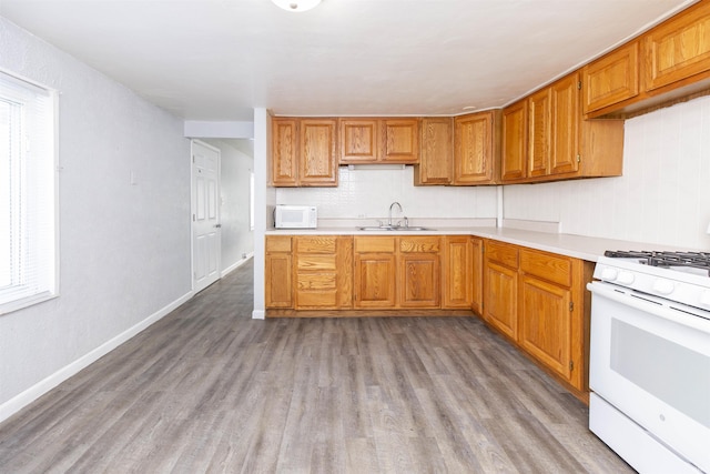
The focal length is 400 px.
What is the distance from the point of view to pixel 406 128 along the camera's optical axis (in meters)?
4.37

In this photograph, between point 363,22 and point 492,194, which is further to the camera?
point 492,194

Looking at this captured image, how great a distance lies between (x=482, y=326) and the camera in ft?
12.6

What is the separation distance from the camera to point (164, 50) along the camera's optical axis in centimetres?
260

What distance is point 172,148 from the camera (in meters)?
4.40

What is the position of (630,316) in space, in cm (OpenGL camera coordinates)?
(118, -34, -171)

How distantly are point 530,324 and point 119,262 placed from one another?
128 inches

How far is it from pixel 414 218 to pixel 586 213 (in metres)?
1.93

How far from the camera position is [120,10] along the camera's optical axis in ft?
6.81

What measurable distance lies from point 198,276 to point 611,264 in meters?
4.79

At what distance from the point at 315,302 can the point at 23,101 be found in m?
2.77

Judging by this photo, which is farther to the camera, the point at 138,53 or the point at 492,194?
the point at 492,194

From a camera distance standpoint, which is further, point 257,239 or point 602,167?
point 257,239

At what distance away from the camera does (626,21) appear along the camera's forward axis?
2.20 meters

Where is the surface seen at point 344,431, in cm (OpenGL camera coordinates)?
(-5, -98, -203)

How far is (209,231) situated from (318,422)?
4.24 metres

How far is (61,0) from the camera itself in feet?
6.54

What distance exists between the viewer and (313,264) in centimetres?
410

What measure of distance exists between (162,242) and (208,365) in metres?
1.79

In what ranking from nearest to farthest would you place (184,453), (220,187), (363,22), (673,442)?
(673,442) < (184,453) < (363,22) < (220,187)

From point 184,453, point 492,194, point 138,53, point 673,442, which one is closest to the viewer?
point 673,442

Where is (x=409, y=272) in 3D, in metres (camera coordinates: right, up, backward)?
(0.56, -0.36, -4.11)

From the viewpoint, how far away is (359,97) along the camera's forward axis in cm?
365
